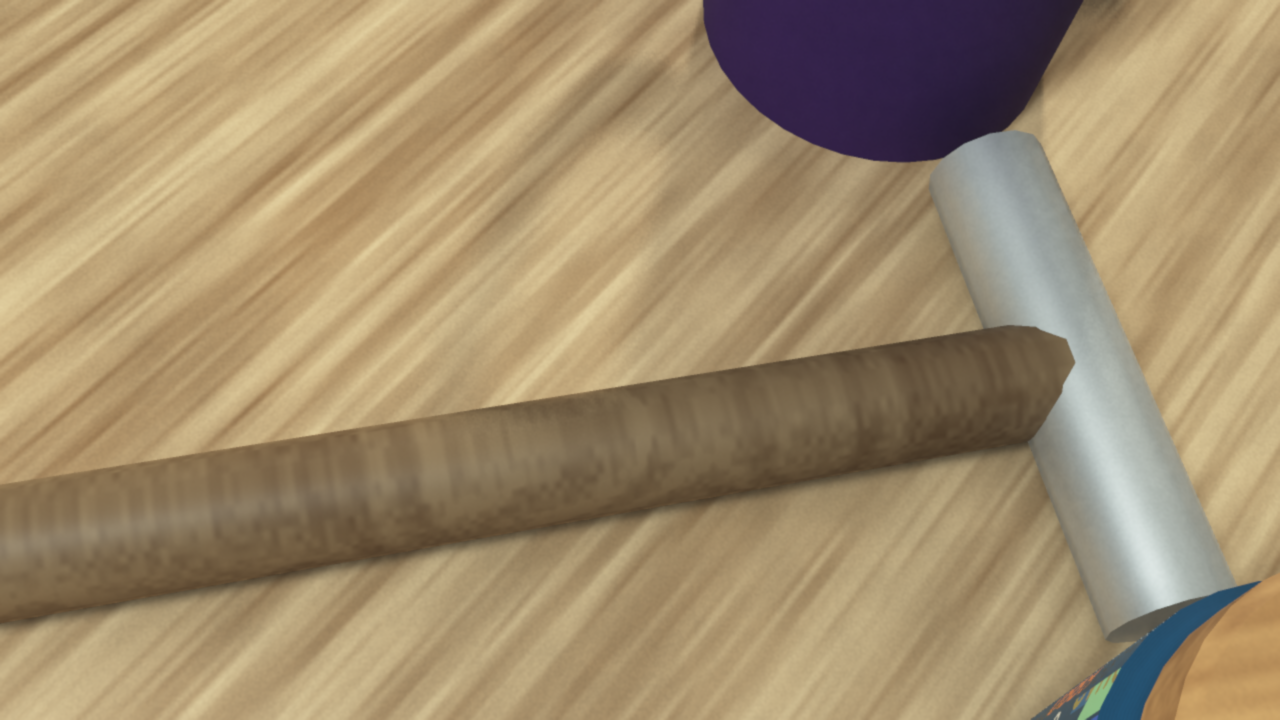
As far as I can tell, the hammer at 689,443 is 0.27 meters from the camera.
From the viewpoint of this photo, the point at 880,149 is 0.34 meters away.
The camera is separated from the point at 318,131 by 0.33 meters.
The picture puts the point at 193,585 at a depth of 0.26 meters.
